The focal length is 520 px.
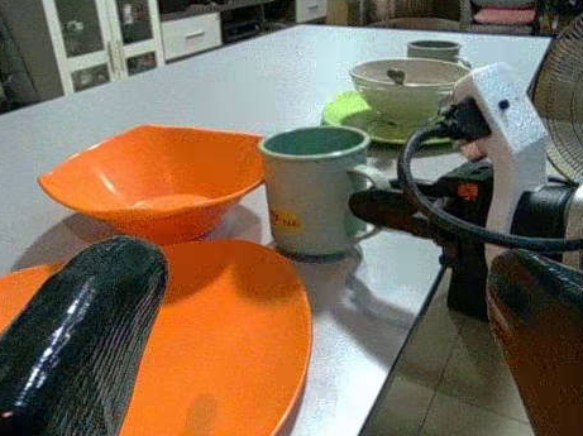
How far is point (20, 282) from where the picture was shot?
1.125 ft

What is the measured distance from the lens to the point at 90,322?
68mm

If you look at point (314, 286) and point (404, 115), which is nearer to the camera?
point (314, 286)

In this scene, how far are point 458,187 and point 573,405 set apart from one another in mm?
211

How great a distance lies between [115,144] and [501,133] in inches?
13.94

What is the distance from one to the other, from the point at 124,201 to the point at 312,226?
0.19m

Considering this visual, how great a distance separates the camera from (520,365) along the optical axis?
92 mm

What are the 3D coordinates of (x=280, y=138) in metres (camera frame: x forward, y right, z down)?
(0.401, -0.009, -0.062)

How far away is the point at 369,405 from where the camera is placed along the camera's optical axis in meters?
0.27

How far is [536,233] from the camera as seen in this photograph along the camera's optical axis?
253 mm

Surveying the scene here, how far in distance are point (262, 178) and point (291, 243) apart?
2.19 inches

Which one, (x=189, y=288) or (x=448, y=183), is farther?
(x=189, y=288)

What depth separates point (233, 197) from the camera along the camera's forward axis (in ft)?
1.20

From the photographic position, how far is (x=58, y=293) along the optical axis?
0.231ft

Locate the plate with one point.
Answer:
[187, 363]

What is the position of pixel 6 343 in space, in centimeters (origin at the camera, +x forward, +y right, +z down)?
(6.2, -3.5, 1.6)

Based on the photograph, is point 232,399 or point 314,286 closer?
point 232,399

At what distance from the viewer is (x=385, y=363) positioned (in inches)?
11.62
